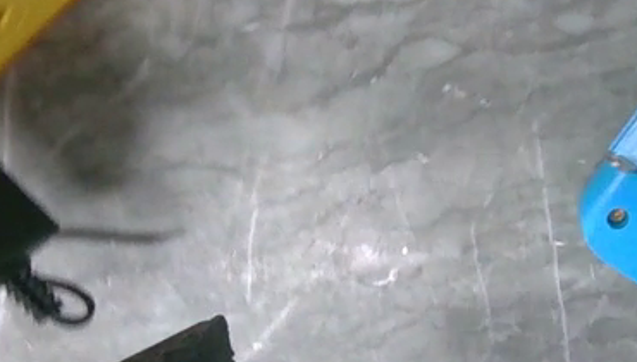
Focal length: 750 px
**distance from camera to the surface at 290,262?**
About 9 inches

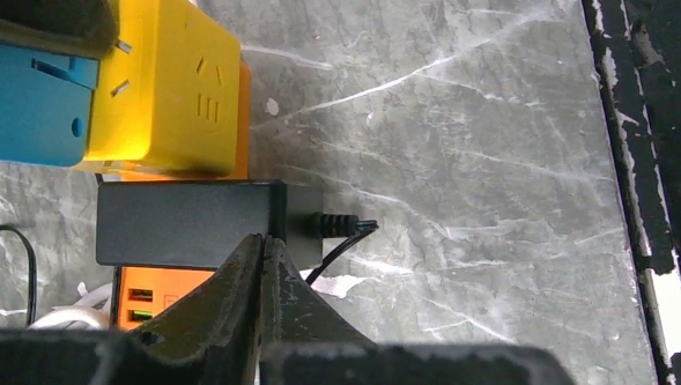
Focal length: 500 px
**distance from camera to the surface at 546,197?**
About 8 inches

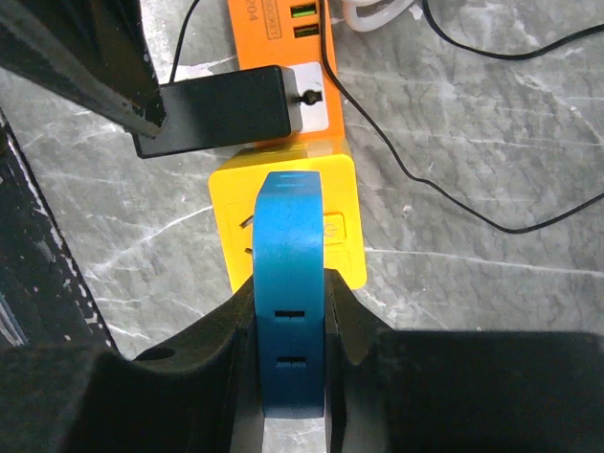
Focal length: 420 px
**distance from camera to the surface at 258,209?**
About 4 inches

